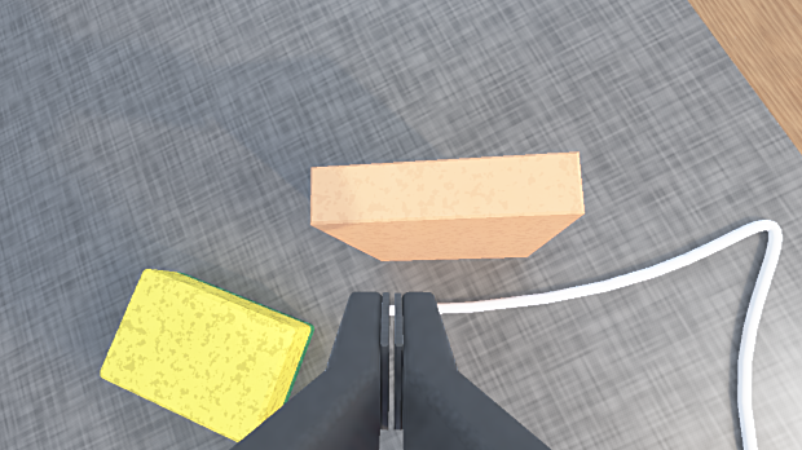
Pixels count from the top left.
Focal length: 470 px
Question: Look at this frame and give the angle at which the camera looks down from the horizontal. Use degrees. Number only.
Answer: 78

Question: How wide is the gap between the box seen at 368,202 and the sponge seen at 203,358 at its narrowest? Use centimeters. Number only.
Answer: 5

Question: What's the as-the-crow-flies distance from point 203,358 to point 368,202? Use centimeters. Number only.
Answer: 14

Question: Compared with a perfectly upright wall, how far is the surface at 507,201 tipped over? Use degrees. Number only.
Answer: 90

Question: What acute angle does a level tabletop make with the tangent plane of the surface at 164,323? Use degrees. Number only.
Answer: 0

